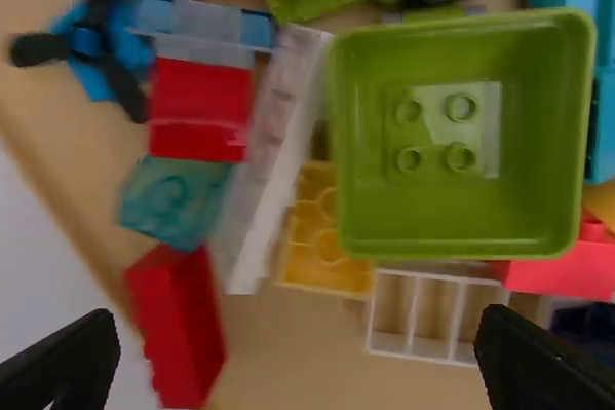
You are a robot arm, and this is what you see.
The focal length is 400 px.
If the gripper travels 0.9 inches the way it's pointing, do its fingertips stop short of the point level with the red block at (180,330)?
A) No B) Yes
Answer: B) Yes
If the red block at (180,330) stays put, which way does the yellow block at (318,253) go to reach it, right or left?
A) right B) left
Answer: B) left
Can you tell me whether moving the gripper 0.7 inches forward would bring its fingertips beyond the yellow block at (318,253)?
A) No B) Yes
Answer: A) No
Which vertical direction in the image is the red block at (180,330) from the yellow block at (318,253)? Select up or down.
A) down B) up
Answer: A) down
